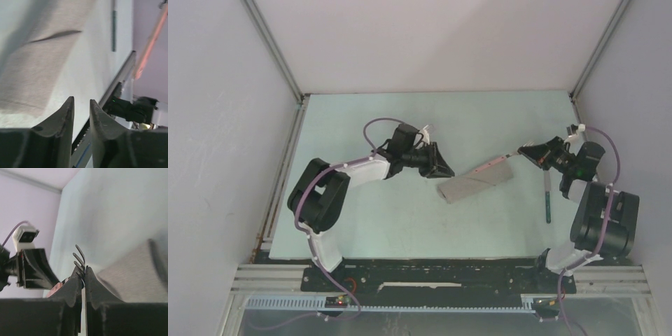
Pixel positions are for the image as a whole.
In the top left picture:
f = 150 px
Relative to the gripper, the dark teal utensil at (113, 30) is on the right.
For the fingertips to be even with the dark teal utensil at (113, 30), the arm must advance 31.5 cm.
